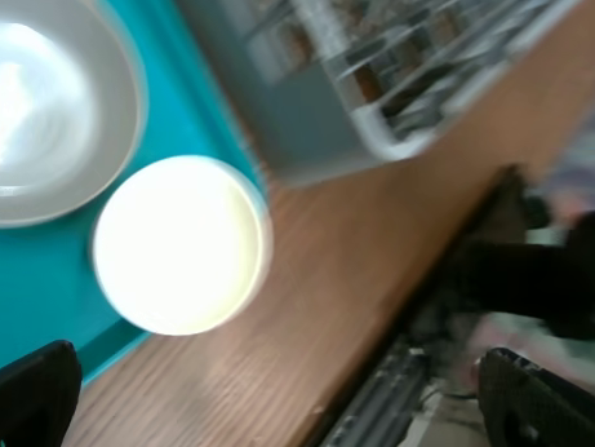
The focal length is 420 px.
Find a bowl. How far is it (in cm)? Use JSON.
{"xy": [181, 246], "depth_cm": 18.3}
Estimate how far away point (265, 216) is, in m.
0.30
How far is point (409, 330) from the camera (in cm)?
35.2
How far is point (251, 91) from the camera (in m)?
0.27
